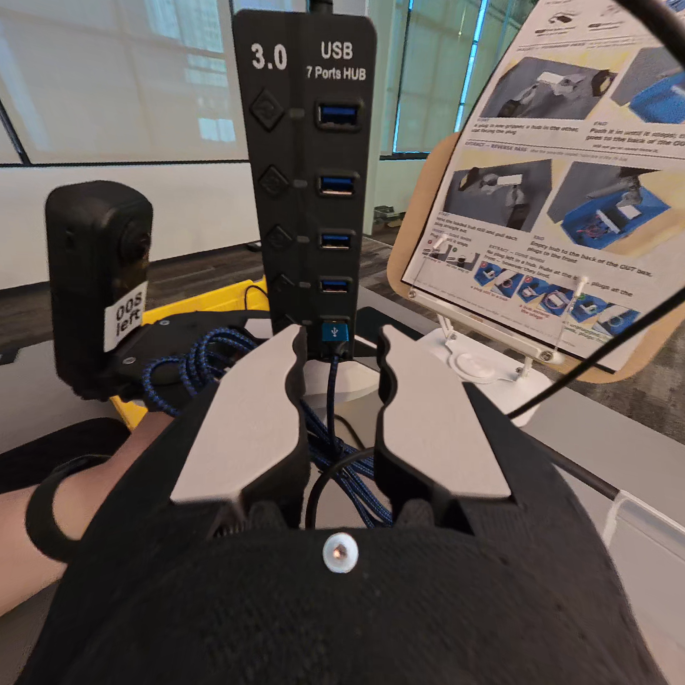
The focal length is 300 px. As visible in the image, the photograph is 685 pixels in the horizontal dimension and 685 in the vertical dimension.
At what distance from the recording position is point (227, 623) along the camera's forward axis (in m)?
0.04

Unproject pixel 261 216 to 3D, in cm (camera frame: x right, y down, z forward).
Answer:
(-3.3, -5.2, 12.4)

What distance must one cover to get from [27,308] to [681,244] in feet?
9.41

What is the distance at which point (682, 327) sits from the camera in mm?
2178

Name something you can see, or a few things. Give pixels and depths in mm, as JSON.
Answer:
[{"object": "grey bench", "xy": [612, 443], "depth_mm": 416}]

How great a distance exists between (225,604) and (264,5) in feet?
11.85

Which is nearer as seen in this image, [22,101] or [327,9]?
[327,9]

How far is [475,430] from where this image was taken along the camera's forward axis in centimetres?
7.7

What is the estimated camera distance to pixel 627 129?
302 mm

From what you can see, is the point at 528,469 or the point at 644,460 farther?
the point at 644,460

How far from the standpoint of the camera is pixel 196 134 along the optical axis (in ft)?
7.96

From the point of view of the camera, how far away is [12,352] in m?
0.51

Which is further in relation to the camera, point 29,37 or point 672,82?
point 29,37

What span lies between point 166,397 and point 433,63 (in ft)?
17.29

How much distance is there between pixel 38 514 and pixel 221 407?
0.695 ft

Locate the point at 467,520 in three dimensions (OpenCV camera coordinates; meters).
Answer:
(0.025, 0.035, 0.058)

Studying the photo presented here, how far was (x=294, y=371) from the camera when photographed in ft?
0.33

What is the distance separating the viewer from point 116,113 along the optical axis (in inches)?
81.44
